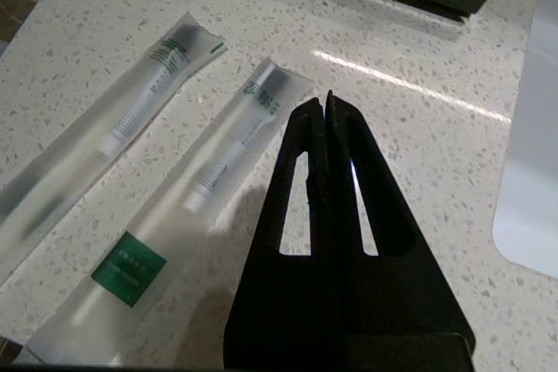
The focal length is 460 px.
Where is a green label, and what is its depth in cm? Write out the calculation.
Pixel: (127, 270)
Edges: (111, 292), (146, 245)
Apparent size = sqrt((146 - 111)**2 + (292 - 245)**2) = 59 px
True size ~ 2.8 cm
Distance = focal length * true size / apparent size = 460 * 2.8 / 59 = 21.8 cm
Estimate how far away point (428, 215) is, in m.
0.258
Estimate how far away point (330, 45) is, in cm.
29.4
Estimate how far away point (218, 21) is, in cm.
29.6
